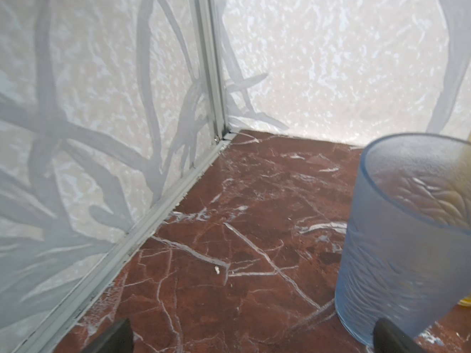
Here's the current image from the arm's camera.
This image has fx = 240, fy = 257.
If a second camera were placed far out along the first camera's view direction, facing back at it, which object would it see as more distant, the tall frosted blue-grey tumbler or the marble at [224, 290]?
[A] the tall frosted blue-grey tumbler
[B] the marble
A
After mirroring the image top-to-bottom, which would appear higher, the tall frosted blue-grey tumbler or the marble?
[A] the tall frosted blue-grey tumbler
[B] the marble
B
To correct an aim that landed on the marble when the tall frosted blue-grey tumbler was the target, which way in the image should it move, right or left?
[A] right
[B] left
A
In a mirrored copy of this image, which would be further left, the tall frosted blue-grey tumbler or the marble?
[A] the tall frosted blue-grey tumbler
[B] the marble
A
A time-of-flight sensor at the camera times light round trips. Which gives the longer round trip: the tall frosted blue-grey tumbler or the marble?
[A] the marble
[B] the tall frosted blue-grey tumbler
A
